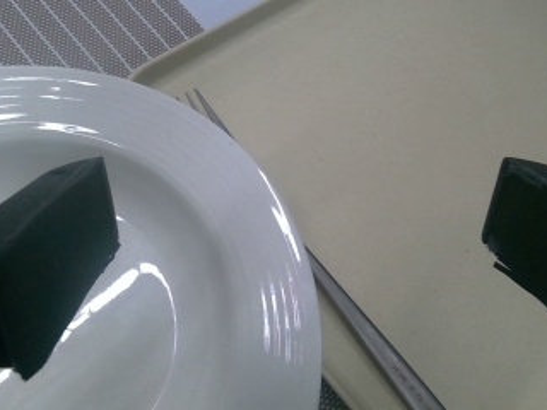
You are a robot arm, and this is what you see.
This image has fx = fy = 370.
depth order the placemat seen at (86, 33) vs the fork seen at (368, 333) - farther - The placemat
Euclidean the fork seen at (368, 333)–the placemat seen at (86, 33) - 0.215 m
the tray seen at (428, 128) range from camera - 0.212 m
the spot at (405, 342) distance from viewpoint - 0.170 m
